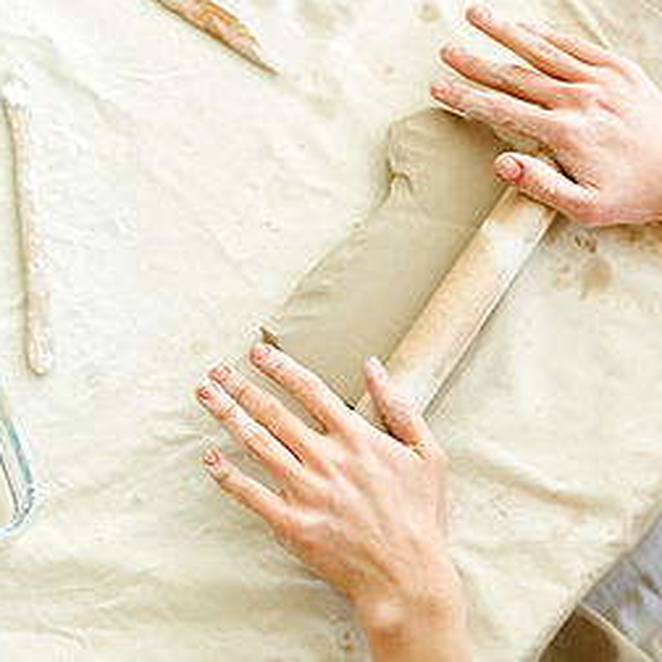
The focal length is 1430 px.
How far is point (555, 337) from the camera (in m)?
0.813
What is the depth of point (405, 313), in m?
0.792
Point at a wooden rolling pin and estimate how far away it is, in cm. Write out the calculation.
Location: (463, 300)
Opposite edges: (376, 424), (534, 200)
Span in the image = sqrt((534 - 376)^2 + (424 - 200)^2) = 274 px
Actual span: about 14.8 cm
Distance from the camera = focal length * actual span / span in the image = 1430 * 14.8 / 274 = 77.2 cm
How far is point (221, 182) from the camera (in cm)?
84.7
